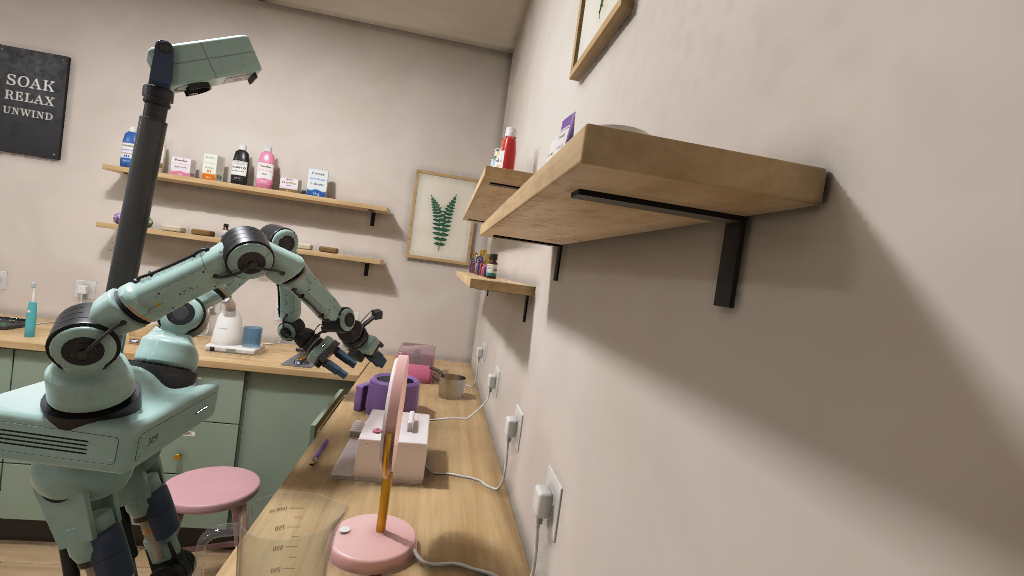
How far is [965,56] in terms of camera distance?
0.695ft

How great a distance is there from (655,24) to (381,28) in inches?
84.45

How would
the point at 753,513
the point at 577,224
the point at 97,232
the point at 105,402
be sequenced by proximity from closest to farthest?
the point at 753,513
the point at 577,224
the point at 105,402
the point at 97,232

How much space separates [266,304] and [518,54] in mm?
1673

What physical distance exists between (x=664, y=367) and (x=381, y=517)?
59.8cm

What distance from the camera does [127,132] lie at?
2106 millimetres

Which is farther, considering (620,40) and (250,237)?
(250,237)

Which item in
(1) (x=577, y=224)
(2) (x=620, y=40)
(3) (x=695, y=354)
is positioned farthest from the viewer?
(2) (x=620, y=40)

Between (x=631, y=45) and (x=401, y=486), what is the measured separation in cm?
94.7

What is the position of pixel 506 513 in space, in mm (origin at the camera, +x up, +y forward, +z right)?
(-466, 983, -11)

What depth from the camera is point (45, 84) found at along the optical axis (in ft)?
6.93

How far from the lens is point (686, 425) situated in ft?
1.30

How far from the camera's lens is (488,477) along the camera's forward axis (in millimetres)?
1142

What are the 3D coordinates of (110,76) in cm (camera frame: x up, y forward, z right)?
(96.2, 216.3, -182.5)

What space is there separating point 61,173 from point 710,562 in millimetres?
2926

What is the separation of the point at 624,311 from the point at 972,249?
365 millimetres

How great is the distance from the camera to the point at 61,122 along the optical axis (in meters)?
2.13

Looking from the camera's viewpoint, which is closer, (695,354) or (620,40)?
(695,354)

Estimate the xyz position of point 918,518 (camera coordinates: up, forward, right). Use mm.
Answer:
(-100, 206, 176)

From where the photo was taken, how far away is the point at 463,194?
2409 mm

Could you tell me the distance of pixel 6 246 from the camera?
84.17 inches

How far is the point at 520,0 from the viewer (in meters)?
1.94

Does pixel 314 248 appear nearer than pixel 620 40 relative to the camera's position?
No
